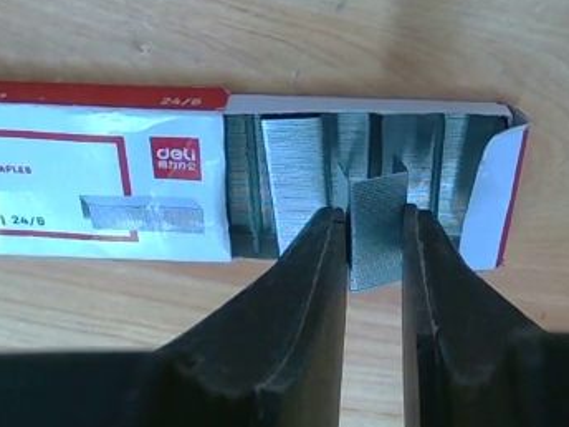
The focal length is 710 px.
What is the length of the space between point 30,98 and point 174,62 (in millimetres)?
29

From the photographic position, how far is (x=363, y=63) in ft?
0.47

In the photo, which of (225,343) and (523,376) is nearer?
(523,376)

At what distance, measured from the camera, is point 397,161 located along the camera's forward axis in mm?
148

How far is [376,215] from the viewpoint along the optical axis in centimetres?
15.1

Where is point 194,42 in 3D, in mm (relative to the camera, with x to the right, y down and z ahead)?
(-18, -35, 146)

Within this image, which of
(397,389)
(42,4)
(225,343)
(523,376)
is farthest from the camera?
(397,389)

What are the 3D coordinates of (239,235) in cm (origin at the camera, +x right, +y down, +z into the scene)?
(-0.9, 0.5, 16.0)

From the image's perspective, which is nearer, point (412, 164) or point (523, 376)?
point (523, 376)

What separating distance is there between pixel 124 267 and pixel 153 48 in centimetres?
6.0

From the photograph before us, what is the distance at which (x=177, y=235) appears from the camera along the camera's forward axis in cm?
16.1

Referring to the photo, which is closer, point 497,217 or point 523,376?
point 523,376

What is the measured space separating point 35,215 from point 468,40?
0.327 ft

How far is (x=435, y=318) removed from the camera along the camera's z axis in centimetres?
8.8

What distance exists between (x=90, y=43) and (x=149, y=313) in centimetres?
7.4

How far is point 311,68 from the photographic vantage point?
0.15 metres

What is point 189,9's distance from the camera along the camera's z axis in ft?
0.46

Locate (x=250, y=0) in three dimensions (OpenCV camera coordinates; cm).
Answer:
(-0.7, -4.2, 13.9)

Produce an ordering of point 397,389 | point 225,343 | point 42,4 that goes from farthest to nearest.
point 397,389 > point 42,4 > point 225,343

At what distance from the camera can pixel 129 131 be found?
0.15 meters

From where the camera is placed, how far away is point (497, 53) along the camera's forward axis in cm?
13.9

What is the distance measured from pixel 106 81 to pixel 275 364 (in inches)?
3.82
